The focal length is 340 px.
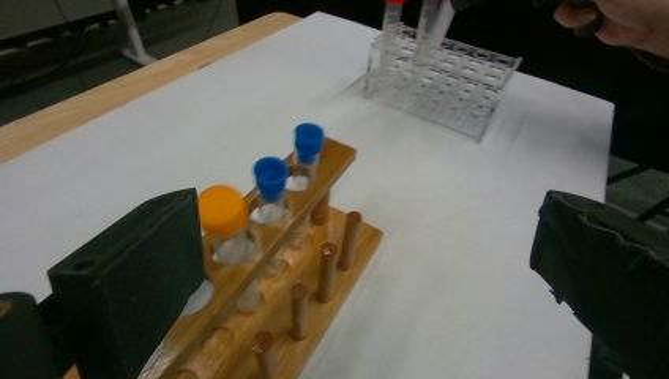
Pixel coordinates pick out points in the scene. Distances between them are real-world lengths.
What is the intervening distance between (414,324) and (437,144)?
214 mm

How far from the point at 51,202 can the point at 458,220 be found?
356 mm

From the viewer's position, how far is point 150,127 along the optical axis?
37.1 centimetres

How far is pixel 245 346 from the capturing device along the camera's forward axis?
0.208 meters

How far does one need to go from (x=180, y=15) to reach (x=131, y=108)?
2091 millimetres

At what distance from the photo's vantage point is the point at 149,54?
1722 mm

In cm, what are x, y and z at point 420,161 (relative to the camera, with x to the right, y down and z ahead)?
(9.1, -3.0, 36.2)

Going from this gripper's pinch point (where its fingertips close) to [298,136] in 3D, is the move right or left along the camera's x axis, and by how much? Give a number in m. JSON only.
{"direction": "left", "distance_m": 0.029}

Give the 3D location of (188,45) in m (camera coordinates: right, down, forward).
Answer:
(-0.779, -0.774, 1.817)

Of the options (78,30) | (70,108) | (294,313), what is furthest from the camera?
(78,30)

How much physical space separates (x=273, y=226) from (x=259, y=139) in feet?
0.667

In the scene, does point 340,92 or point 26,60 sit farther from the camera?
point 26,60

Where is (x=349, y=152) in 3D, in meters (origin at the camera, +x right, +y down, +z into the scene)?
(0.010, -0.026, 0.233)

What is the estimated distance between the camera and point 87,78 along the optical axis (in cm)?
153.7

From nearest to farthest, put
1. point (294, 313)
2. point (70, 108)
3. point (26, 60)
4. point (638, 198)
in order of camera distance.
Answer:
1. point (294, 313)
2. point (70, 108)
3. point (638, 198)
4. point (26, 60)

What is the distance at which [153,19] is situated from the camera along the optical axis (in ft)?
6.675

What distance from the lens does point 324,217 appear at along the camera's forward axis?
27.0 cm

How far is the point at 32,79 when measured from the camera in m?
1.494

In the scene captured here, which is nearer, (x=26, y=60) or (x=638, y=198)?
(x=638, y=198)

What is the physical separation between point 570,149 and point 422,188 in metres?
0.202

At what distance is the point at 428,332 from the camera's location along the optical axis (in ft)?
0.777

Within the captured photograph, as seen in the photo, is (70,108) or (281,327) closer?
(281,327)

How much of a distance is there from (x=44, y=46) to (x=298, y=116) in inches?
78.20

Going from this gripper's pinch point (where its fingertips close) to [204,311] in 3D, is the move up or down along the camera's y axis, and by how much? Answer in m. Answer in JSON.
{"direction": "down", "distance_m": 0.046}

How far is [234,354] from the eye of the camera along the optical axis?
0.670ft

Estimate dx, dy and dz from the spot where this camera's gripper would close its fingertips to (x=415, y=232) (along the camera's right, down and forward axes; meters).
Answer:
(0.061, 0.029, 0.183)

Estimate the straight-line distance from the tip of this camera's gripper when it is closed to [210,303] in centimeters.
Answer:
8.8
